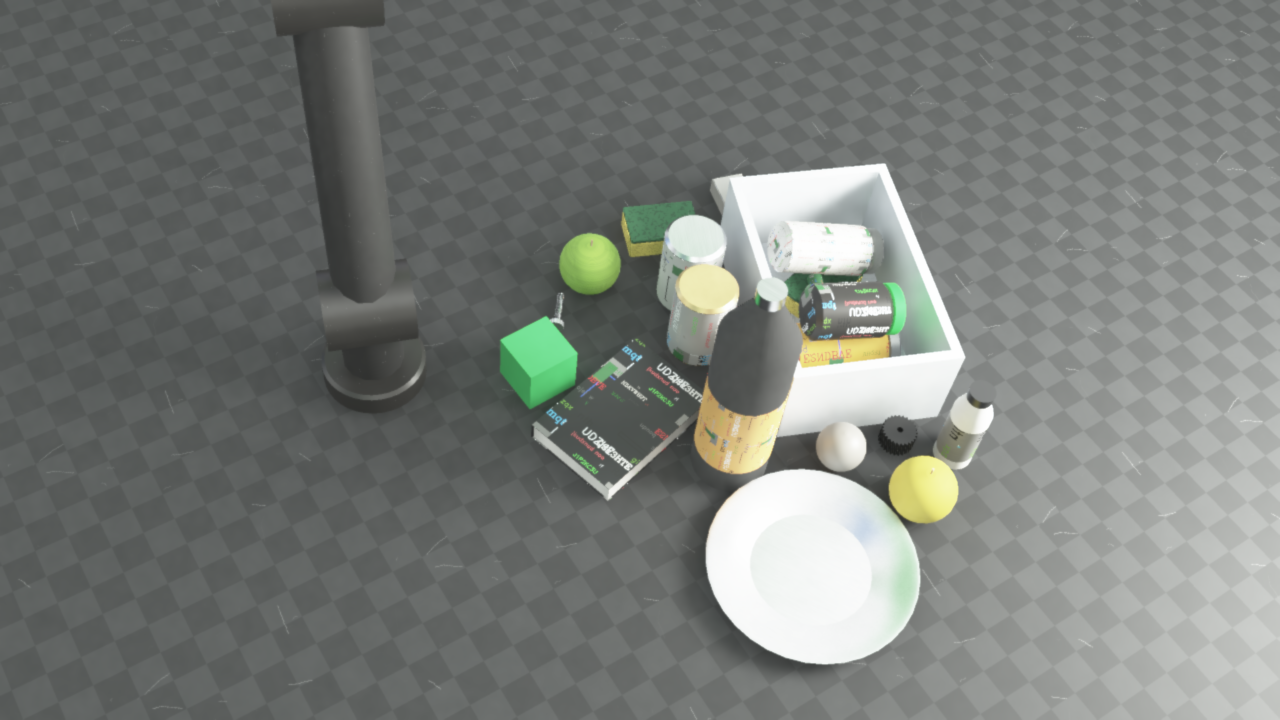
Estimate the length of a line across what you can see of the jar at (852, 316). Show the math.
True size ~ 6.3 cm
Edges: (851, 282), (853, 338)
Size in pixels = sqrt((853 - 851)**2 + (338 - 282)**2) = 56 px
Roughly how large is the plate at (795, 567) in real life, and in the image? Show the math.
True size ~ 23.2 cm
Edges: (707, 567), (918, 567)
Size in pixels = 918 - 707 = 211 px
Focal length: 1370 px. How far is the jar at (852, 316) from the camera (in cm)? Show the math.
Distance from the camera = focal length * true size / size in pixels = 1370 * 6.3 / 56 = 154.1 cm
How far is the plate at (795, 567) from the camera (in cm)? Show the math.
Distance from the camera = focal length * true size / size in pixels = 1370 * 23.2 / 211 = 150.6 cm
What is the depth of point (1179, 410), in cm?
167.3
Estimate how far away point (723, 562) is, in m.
1.483
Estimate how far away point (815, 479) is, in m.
1.552
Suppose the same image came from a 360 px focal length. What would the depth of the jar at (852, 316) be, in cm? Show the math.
Distance from the camera = focal length * true size / size in pixels = 360 * 6.3 / 56 = 40.5 cm
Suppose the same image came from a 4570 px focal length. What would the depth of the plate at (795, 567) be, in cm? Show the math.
Distance from the camera = focal length * true size / size in pixels = 4570 * 23.2 / 211 = 502.5 cm
